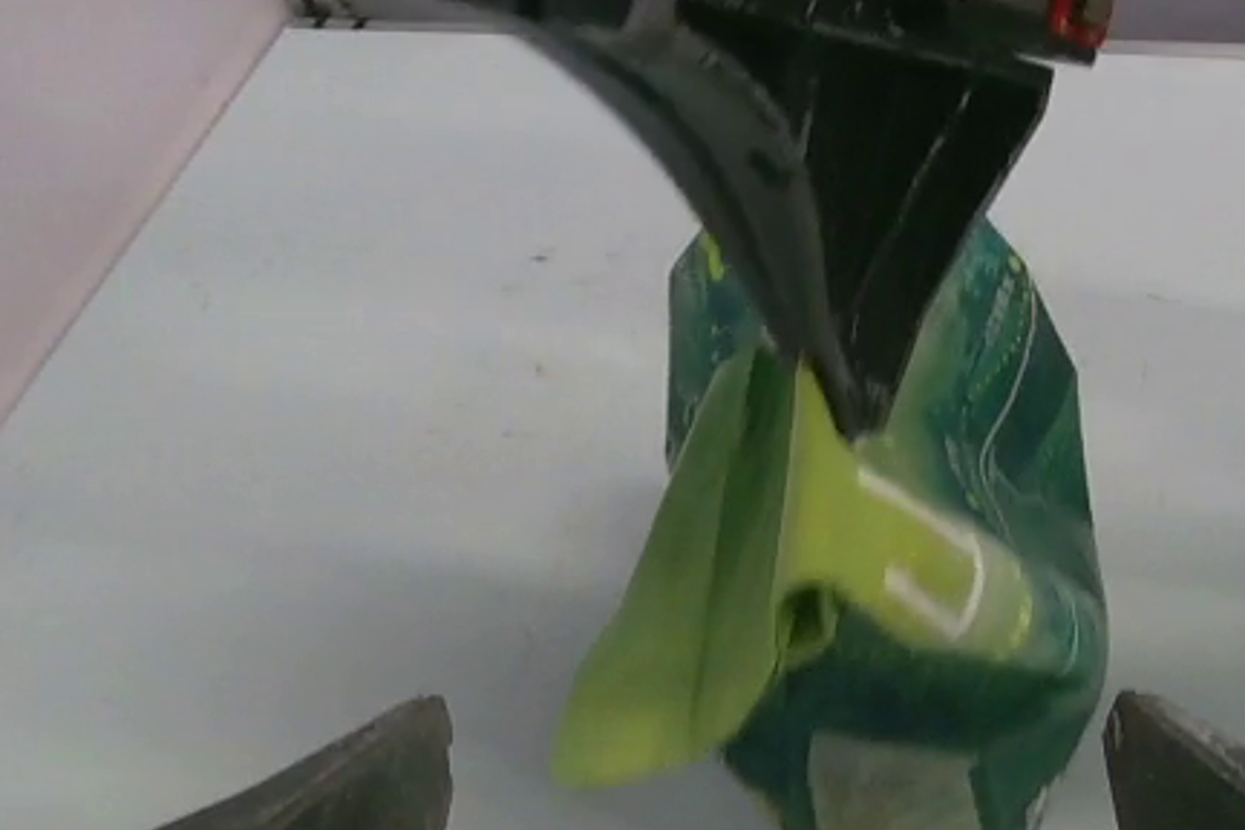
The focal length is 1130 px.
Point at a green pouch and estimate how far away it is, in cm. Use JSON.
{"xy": [871, 615], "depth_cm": 21.0}
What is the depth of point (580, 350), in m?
0.515
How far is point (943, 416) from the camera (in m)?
0.287
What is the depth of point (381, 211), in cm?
58.6
